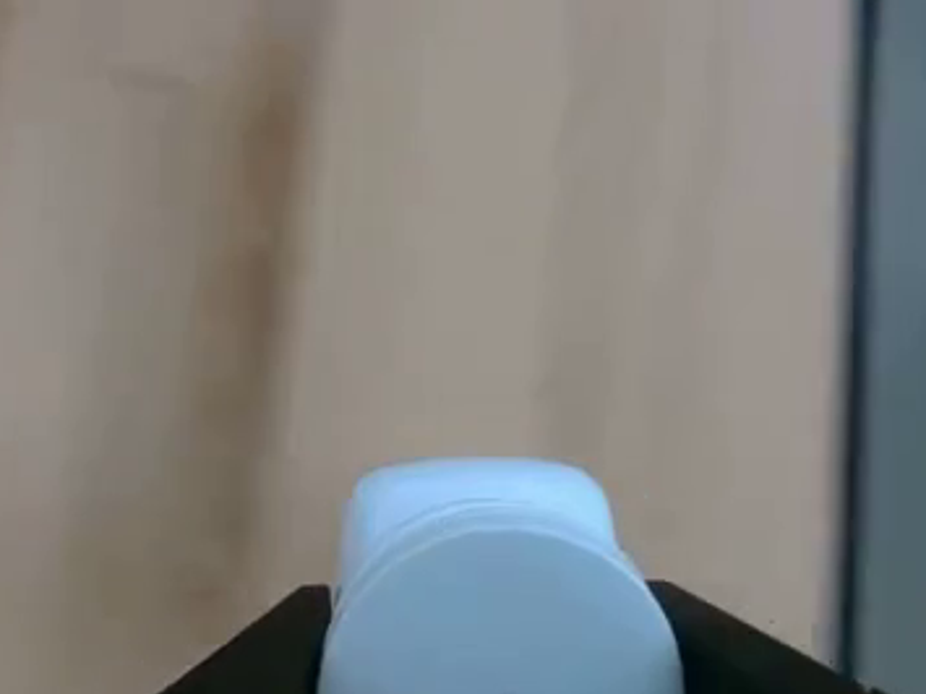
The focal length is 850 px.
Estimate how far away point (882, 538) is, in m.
1.689
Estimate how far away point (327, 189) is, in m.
0.229
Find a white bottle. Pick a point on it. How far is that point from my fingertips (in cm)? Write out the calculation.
Where the fingertips would meet: pixel (482, 617), depth ≈ 10.9 cm
White bottle: pixel (502, 677), depth ≈ 8.6 cm
Forward = object depth - fingertip depth = 8.6 - 10.9 = -2.3 cm
Right of the fingertips ≈ 0.0 cm
Down from the fingertips ≈ 0.2 cm
Total distance = √(forward² + right² + down²) = √((-2.3)² + 0.0² + 0.2²) = 2.3 cm
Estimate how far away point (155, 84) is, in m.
0.356
